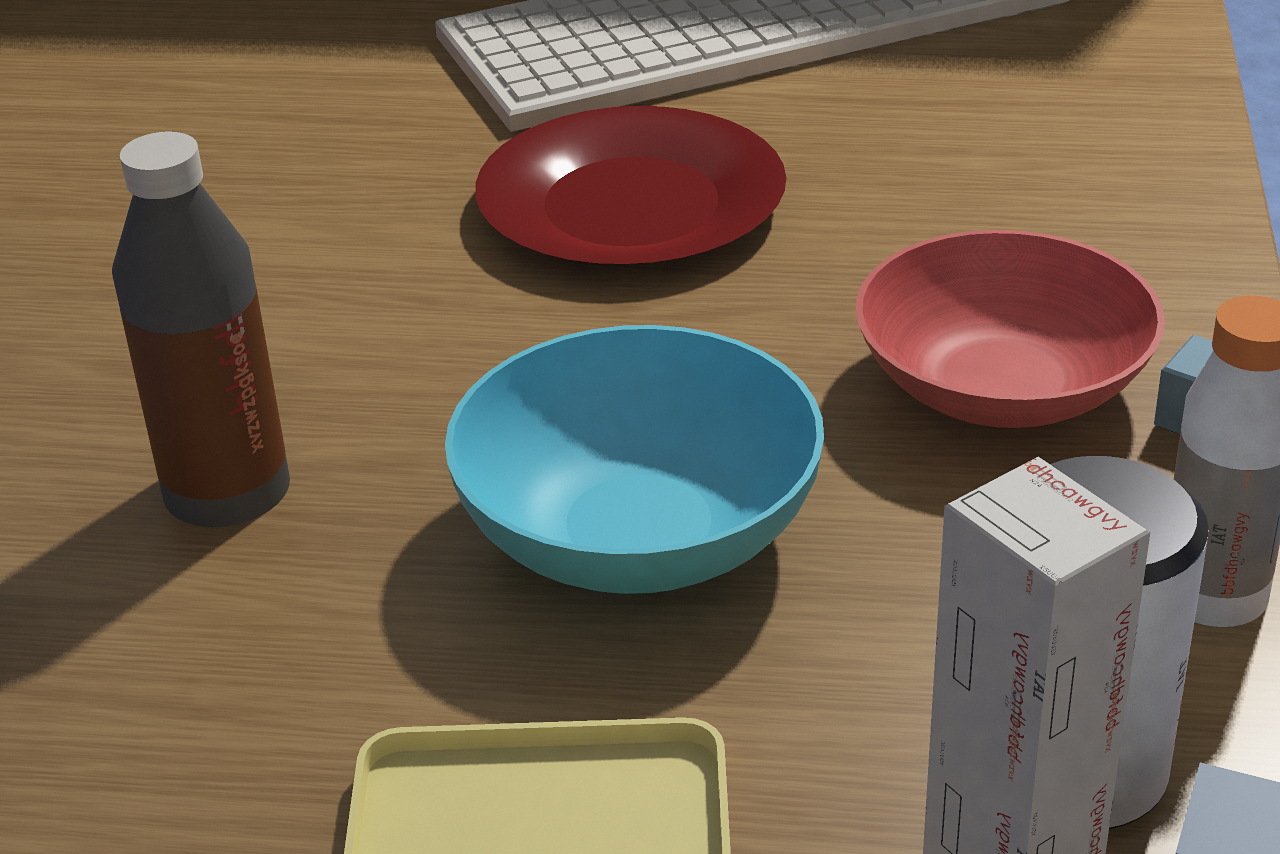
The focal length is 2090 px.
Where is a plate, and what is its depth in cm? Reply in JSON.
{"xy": [630, 184], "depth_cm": 110.0}
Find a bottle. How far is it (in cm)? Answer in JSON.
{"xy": [196, 341], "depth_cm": 83.4}
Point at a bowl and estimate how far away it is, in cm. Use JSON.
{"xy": [635, 456], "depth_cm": 91.0}
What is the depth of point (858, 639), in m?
0.819
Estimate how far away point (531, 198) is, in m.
1.086
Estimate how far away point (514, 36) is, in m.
1.215
